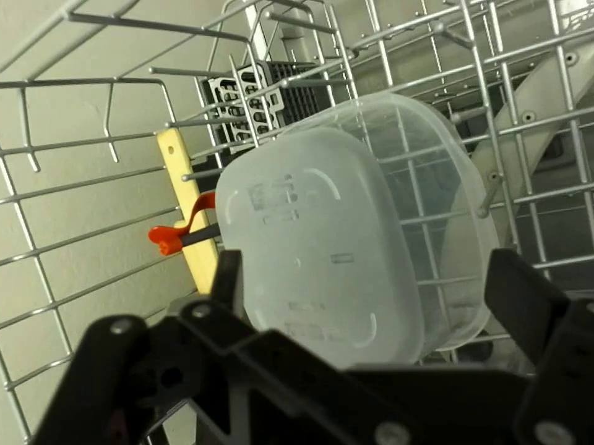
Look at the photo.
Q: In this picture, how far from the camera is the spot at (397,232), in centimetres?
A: approx. 22.4 centimetres
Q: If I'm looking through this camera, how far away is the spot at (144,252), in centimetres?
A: approx. 55.2 centimetres
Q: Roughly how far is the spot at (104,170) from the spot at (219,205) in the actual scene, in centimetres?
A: approx. 28.0 centimetres
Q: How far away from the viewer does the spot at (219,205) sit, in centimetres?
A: approx. 29.6 centimetres
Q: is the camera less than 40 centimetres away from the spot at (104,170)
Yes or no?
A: no
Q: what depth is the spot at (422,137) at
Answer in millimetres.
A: approx. 261 millimetres
